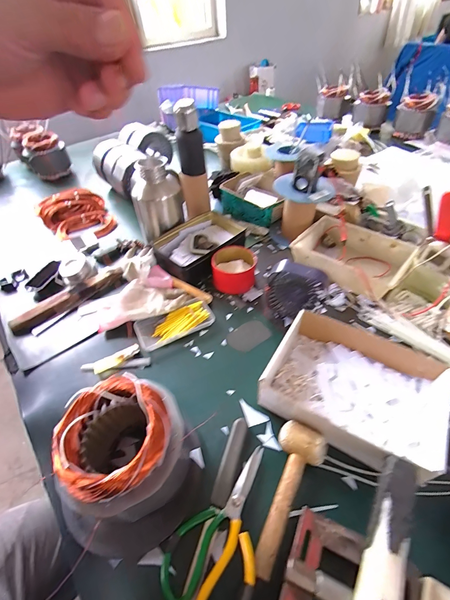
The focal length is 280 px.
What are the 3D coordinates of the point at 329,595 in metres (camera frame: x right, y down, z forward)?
(0.108, 0.306, 0.293)

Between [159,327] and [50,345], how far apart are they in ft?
0.75

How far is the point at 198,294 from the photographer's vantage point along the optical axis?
2.123 feet

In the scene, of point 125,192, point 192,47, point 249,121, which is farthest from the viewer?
point 192,47

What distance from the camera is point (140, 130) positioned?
1.14m

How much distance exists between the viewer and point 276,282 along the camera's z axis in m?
0.59

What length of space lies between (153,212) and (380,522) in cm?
71.3

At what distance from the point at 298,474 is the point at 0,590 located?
0.45 meters

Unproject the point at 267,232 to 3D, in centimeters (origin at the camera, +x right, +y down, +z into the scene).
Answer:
(12.6, -20.2, 84.3)

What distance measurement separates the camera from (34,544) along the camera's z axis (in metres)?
0.45

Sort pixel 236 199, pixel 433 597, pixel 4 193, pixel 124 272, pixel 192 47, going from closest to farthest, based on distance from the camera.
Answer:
pixel 433 597 → pixel 124 272 → pixel 236 199 → pixel 4 193 → pixel 192 47

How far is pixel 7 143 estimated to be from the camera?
3.783ft

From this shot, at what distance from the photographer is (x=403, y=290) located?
2.098 feet

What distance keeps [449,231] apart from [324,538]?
24.94 inches

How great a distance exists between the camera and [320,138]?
115.4 cm

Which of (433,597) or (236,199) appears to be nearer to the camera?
(433,597)

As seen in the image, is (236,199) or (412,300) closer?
(412,300)

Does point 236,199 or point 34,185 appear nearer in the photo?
point 236,199

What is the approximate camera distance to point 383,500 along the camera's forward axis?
0.32m

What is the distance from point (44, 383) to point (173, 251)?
39.5 centimetres

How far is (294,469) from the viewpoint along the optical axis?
39.2 centimetres

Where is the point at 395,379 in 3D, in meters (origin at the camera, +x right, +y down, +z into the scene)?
(0.281, 0.132, 0.468)

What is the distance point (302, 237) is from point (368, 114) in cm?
99.6
